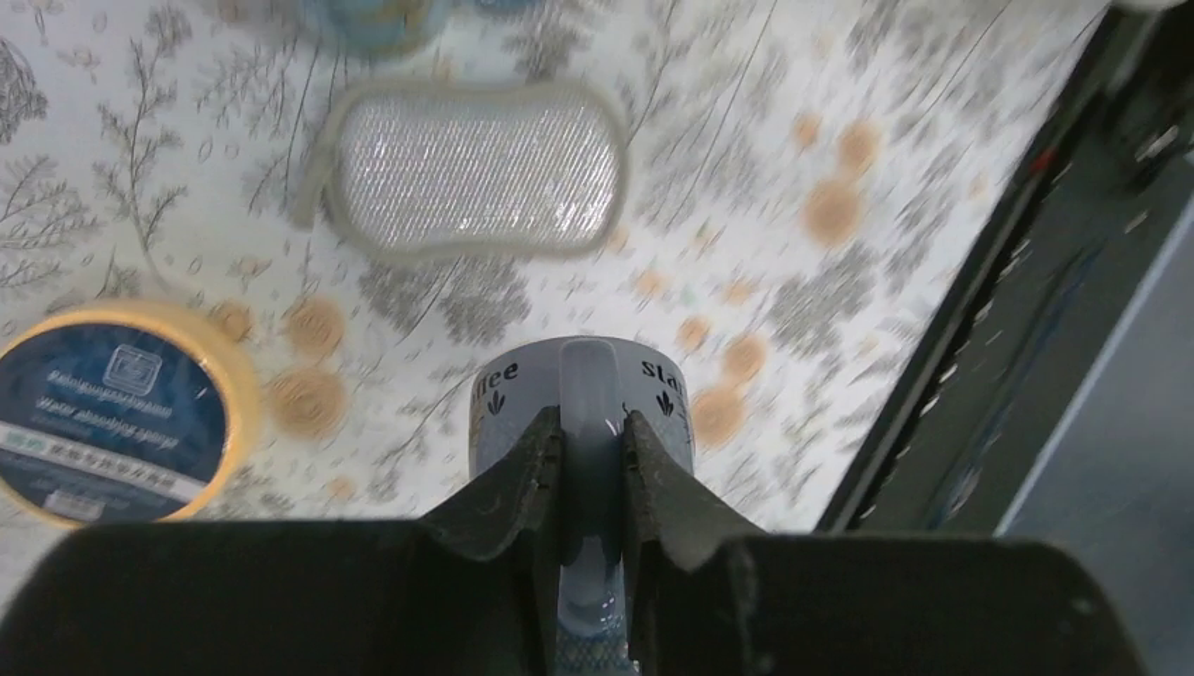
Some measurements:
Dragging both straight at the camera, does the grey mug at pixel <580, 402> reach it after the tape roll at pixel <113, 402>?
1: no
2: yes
1

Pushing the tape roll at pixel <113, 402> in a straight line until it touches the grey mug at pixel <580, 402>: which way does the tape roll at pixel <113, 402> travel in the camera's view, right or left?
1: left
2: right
2

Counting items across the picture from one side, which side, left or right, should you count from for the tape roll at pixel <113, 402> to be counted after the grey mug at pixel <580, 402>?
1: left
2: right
2

